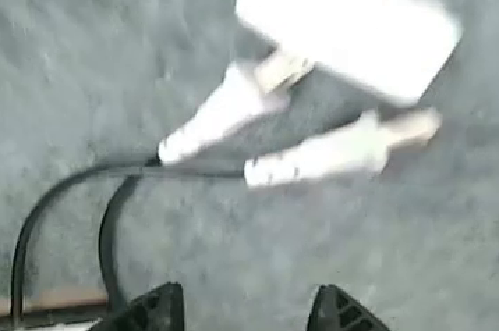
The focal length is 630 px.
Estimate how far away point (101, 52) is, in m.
0.175
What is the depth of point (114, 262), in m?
0.213
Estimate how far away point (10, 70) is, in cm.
17.9
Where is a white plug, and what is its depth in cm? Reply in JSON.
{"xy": [357, 146], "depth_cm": 18.0}
